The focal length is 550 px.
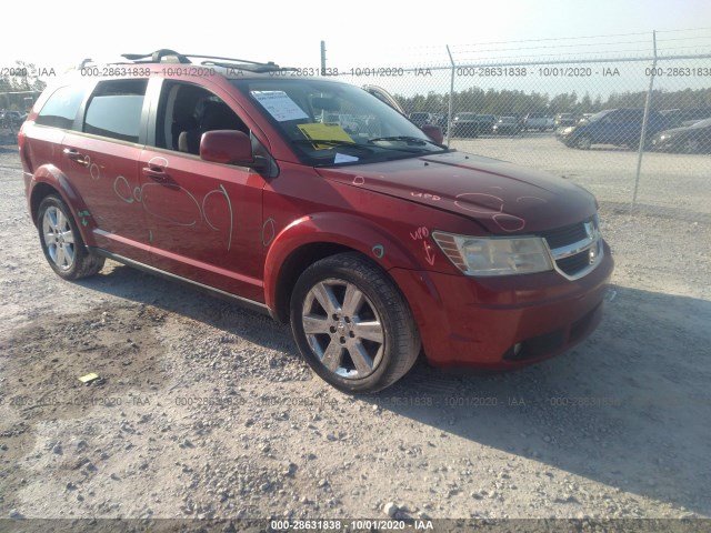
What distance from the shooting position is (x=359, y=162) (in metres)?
3.31

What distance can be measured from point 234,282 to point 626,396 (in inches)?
96.5

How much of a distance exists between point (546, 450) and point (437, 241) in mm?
1157

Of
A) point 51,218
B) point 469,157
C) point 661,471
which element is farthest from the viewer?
point 51,218

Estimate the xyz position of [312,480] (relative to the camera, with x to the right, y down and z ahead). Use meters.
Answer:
(-0.19, 0.97, 2.49)

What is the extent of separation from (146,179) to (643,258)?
481 cm

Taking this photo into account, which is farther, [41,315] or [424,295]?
[41,315]

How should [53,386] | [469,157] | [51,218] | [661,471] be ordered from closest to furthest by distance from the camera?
[661,471]
[53,386]
[469,157]
[51,218]

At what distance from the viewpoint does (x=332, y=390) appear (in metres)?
3.25

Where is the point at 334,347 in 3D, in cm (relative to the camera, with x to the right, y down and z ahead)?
(-12, 46, 316)

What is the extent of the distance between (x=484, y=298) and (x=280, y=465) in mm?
1244

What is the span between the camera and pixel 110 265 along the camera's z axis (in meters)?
5.51

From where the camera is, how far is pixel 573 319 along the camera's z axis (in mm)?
2889

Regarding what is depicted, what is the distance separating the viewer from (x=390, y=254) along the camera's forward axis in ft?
9.12

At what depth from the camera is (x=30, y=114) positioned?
509cm

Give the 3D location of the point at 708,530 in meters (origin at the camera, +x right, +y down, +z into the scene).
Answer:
(1.41, 1.05, 2.20)

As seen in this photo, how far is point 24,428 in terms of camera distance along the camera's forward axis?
2.85 m

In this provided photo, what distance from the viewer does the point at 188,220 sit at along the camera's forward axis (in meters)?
3.71

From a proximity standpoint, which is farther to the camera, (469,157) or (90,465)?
(469,157)

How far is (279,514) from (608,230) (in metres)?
5.85

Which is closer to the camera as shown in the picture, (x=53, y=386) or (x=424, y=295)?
(x=424, y=295)

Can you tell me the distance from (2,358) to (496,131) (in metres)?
10.8

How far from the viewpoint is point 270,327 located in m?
4.08
